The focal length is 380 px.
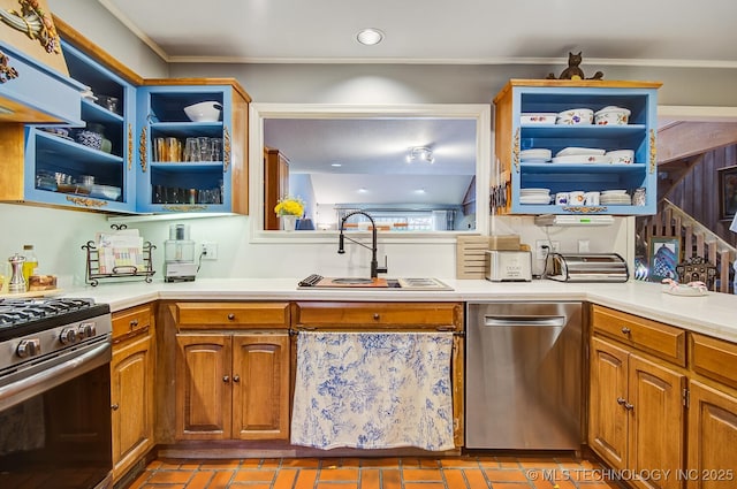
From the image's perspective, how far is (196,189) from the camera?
2514 mm

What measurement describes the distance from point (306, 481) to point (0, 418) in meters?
1.23

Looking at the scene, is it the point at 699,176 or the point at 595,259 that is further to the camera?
the point at 699,176

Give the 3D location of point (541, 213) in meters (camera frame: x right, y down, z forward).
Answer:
(1.05, -0.19, 2.31)

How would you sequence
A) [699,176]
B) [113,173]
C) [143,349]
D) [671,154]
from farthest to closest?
[699,176], [671,154], [113,173], [143,349]

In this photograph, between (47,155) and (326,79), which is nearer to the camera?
(47,155)

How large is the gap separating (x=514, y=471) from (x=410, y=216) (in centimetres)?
677

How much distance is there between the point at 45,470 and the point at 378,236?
194cm

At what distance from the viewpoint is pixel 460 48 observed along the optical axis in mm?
2445

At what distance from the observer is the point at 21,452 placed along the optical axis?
1170mm

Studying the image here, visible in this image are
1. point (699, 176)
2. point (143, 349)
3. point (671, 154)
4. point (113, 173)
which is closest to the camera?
point (143, 349)

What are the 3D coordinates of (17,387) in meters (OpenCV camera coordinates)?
(-1.04, 0.42, 1.13)

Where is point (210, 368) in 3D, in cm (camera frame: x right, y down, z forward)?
(-80, 63, 193)

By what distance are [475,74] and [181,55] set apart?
1.99 meters

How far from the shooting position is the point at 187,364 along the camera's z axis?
1.94 m

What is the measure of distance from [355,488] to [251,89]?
246 centimetres

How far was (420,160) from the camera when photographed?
17.7ft

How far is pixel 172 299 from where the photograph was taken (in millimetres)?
1955

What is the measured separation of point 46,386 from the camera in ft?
4.01

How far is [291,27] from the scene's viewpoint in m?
2.22

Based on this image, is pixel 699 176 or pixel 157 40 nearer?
pixel 157 40

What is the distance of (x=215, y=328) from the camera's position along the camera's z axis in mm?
1947

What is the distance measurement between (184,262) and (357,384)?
130cm
